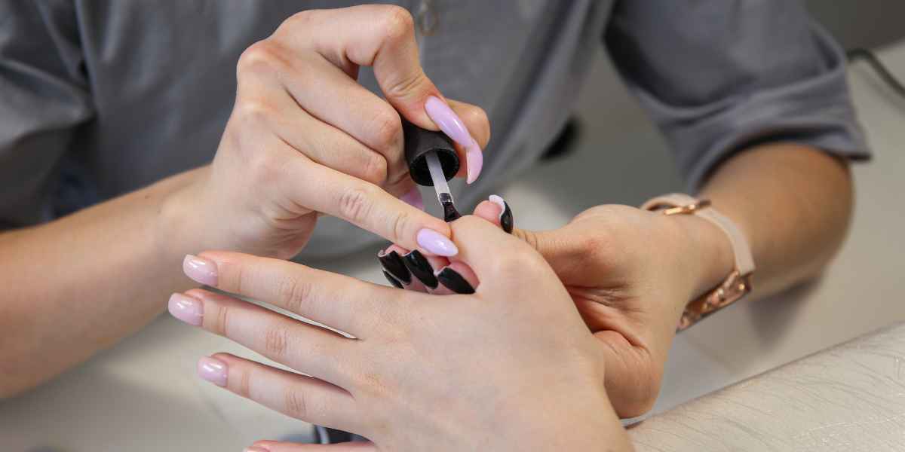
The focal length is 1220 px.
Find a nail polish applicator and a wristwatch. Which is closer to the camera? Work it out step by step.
Nail polish applicator: pixel (431, 163), depth ≈ 43.5 cm
Wristwatch: pixel (738, 249), depth ≈ 52.0 cm
Comparison: 43.5 < 52.0
Closer: nail polish applicator
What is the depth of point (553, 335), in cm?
38.2
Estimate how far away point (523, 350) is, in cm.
38.1
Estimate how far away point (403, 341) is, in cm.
39.6
